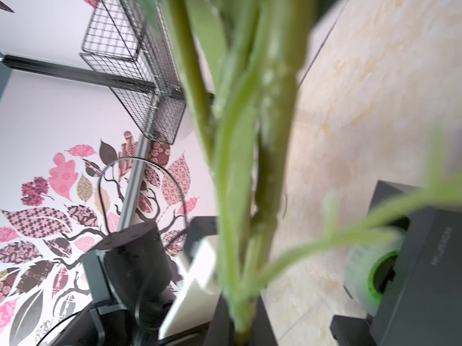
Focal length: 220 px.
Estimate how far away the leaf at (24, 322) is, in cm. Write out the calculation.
Actual size ≈ 6.2 cm
Edges: (14, 318), (35, 327)
Apparent size = √((35 − 14)² + (327 − 318)²) = 23 px
Depth = focal length × actual size ÷ apparent size = 220 × 6.2 ÷ 23 = 59.3 cm
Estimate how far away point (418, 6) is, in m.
0.208
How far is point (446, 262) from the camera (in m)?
0.106
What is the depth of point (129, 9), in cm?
41.6
